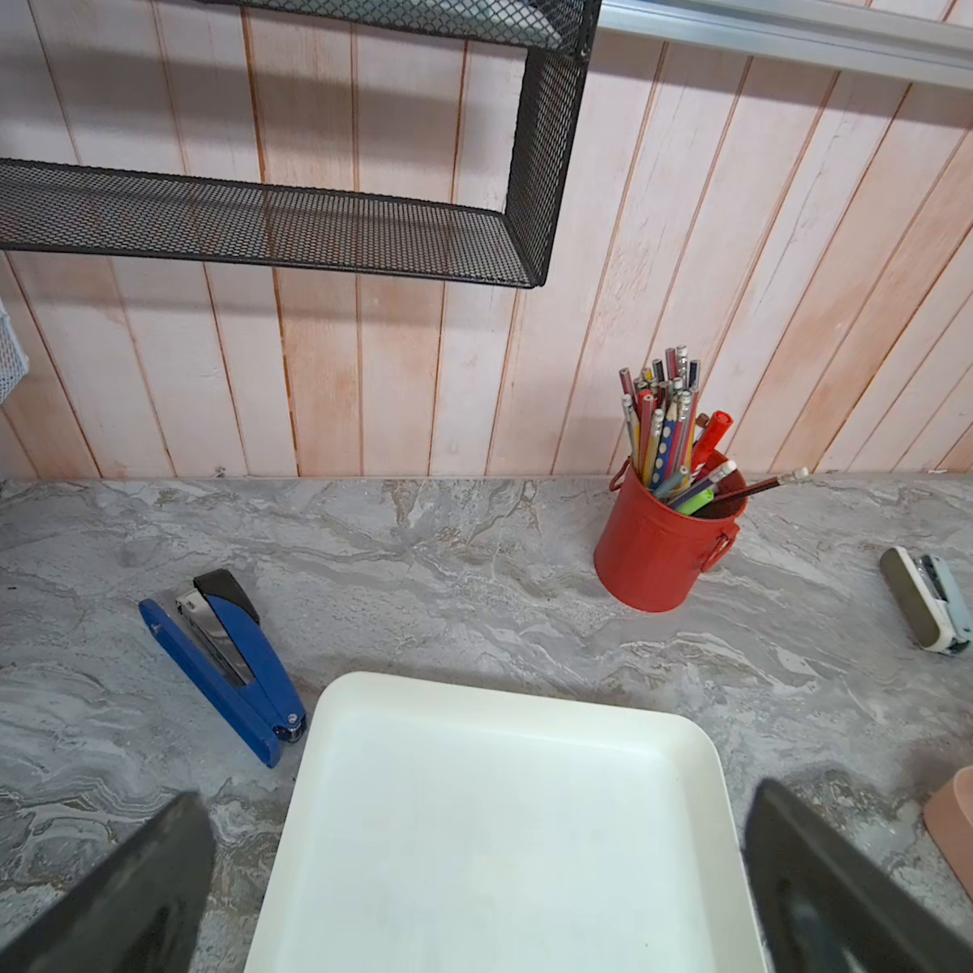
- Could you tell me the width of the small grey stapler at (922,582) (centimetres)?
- roughly 5.5 cm
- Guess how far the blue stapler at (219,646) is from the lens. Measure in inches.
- roughly 15.3 in
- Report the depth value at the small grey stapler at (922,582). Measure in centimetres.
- roughly 50.4 cm
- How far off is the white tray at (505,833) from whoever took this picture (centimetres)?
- roughly 34.4 cm
